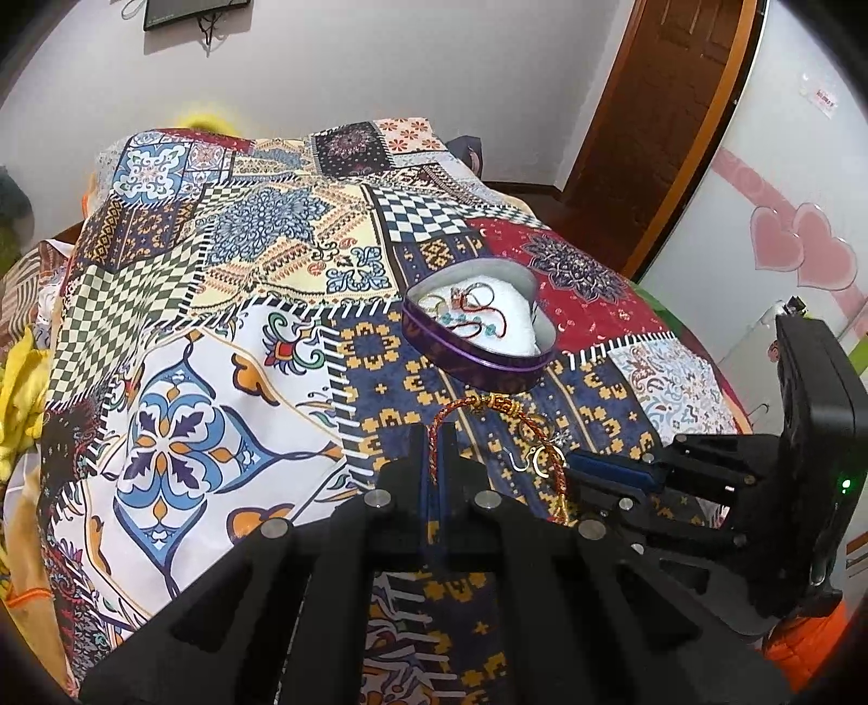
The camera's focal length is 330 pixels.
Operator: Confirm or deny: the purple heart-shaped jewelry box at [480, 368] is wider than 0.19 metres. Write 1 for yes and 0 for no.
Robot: 0
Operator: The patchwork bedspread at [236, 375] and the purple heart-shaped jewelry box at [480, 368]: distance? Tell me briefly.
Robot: 0.138 metres or so.
